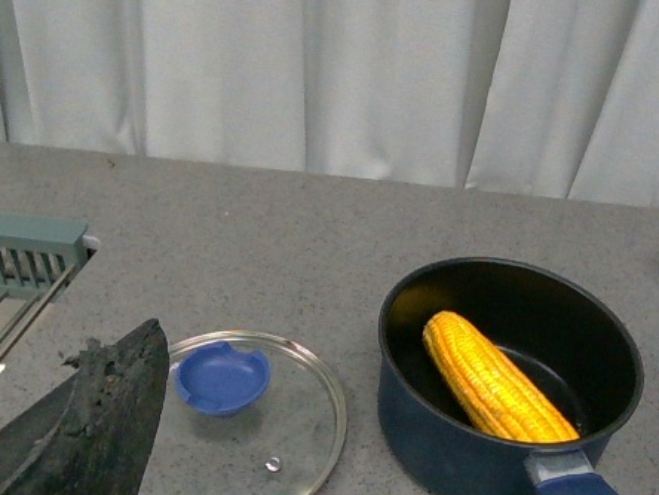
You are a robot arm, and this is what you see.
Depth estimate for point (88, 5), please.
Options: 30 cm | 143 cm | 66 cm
66 cm

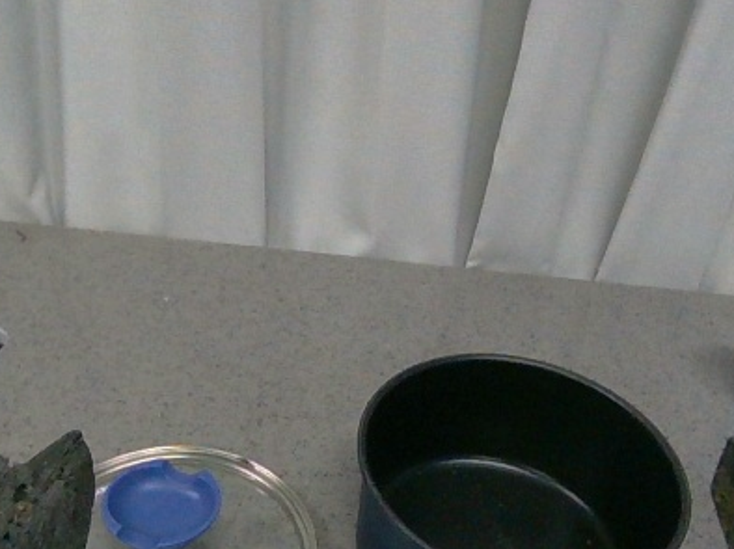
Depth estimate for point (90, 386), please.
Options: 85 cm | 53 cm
53 cm

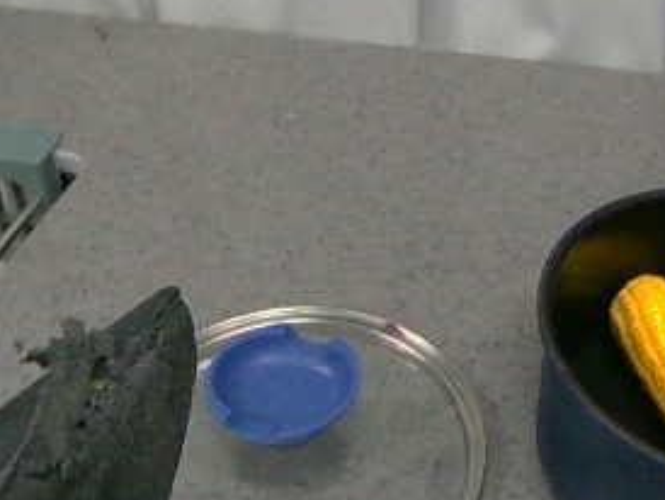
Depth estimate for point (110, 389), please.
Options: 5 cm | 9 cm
9 cm

